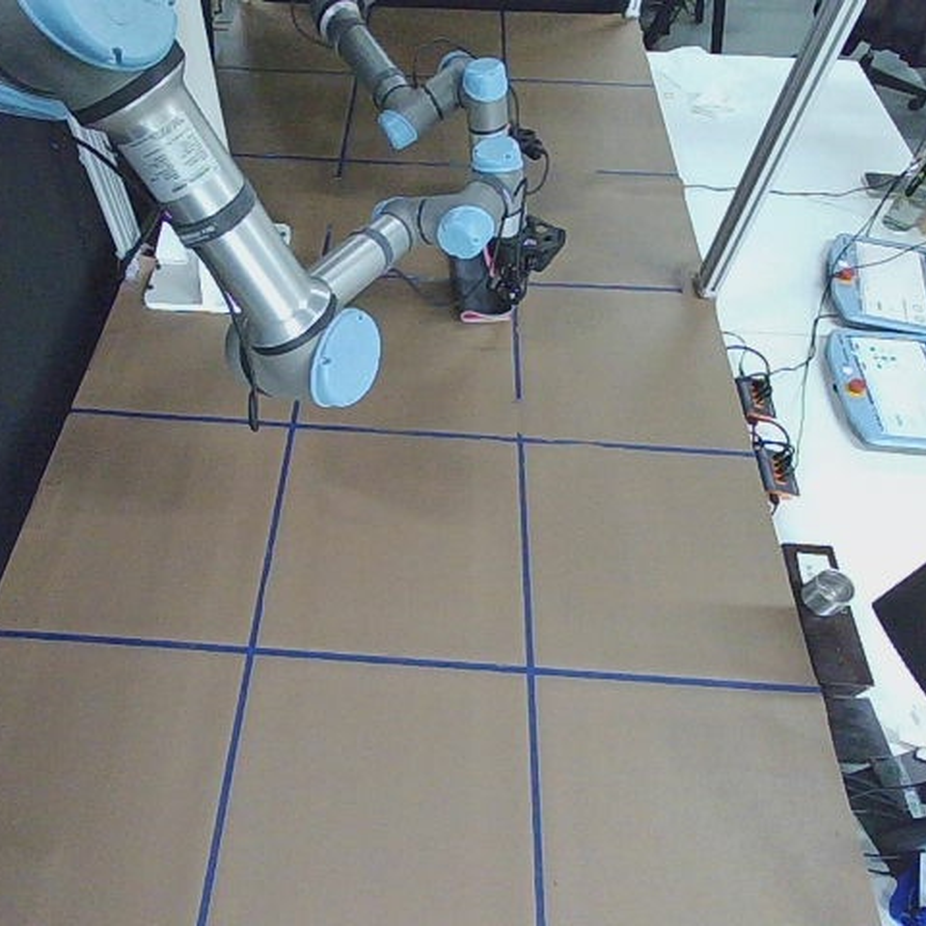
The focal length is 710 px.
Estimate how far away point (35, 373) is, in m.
1.33
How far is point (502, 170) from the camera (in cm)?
108.7
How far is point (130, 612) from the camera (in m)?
1.06
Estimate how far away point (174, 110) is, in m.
0.63
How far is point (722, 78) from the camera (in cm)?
214.7
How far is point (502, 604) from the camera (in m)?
1.07
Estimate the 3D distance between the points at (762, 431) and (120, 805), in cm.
125.8
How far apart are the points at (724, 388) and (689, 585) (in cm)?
42.0
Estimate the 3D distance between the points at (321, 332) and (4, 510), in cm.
79.1
